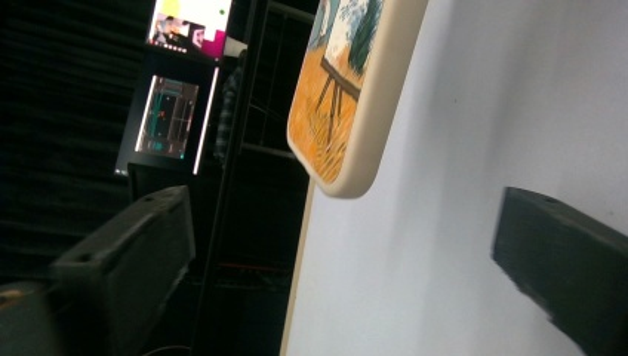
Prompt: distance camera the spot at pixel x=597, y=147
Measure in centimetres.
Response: I'd say 12 centimetres.

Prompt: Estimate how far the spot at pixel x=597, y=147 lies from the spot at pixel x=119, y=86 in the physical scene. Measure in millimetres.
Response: That's roughly 2049 millimetres.

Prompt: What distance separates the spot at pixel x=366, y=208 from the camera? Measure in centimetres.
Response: 29 centimetres, roughly.

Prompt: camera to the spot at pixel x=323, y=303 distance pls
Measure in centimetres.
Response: The depth is 34 centimetres.

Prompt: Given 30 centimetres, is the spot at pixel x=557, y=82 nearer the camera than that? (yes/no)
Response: yes

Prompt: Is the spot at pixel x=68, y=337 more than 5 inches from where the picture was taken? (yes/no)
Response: no

